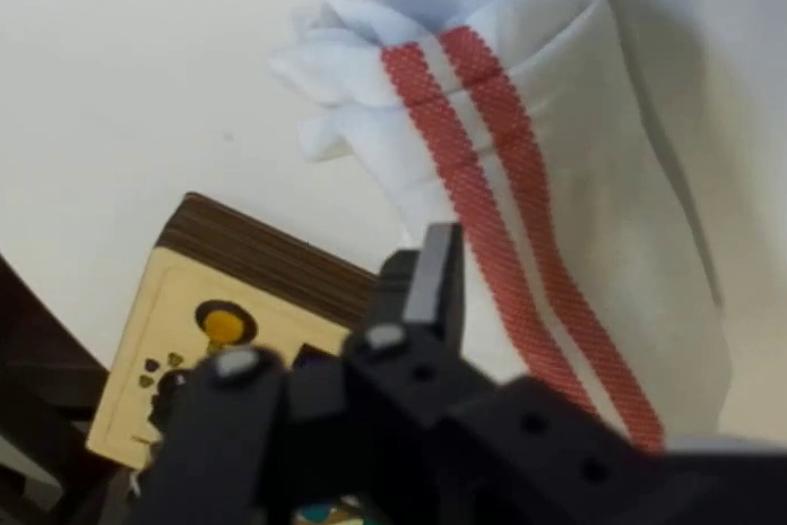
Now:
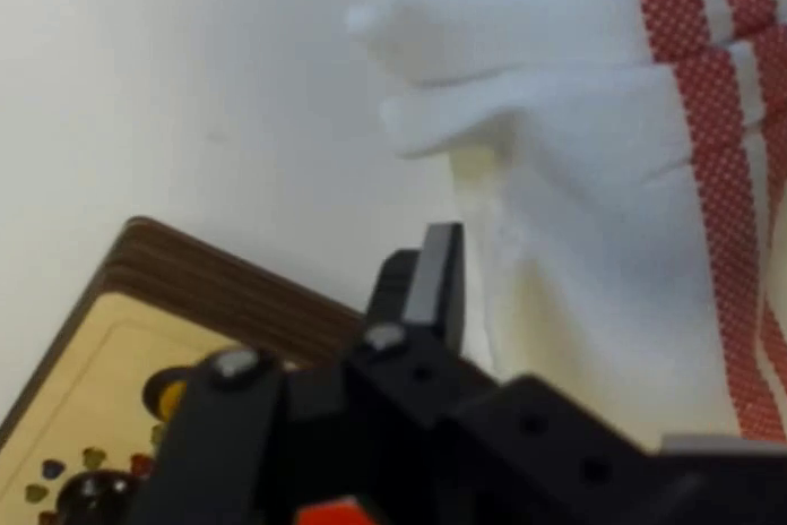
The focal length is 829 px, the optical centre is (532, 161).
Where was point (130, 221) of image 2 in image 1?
[186, 195]
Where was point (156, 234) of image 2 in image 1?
[201, 205]
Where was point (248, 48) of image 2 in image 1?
[232, 74]
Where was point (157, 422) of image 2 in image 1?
[208, 339]
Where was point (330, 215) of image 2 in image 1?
[317, 192]
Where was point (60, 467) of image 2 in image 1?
[156, 365]
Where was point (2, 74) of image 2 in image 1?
[85, 96]
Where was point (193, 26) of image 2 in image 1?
[194, 60]
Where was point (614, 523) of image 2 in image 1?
on the gripper
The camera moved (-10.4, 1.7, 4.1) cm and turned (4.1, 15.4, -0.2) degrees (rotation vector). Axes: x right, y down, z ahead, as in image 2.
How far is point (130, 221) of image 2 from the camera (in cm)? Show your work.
Same point in image 1: (186, 195)
Lens distortion: small
With the camera's turn undone = (186, 195) rotated by (-4.1, -15.4, 0.2) degrees = (-121, 264)
Parallax in x = -121 - 130 = -251 px
Pixels from centre = -121 - 532 = -653 px
Depth = (focal length · move right - pixels from centre · move ahead) / parallax = (829 · (-10.4) - (-653) · 4.1) / (-251) = (-8621.6 - (-2677.3)) / (-251) = -5944.3 / (-251) = 23.7 cm
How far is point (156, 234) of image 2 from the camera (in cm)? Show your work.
Same point in image 1: (201, 205)
Lens distortion: small
With the camera's turn undone = (201, 205) rotated by (-4.1, -15.4, 0.2) degrees = (-101, 276)
Parallax in x = -101 - 156 = -257 px
Pixels from centre = -101 - 532 = -633 px
Depth = (focal length · move right - pixels from centre · move ahead) / parallax = (829 · (-10.4) - (-633) · 4.1) / (-257) = (-8621.6 - (-2595.3)) / (-257) = -6026.3 / (-257) = 23.4 cm
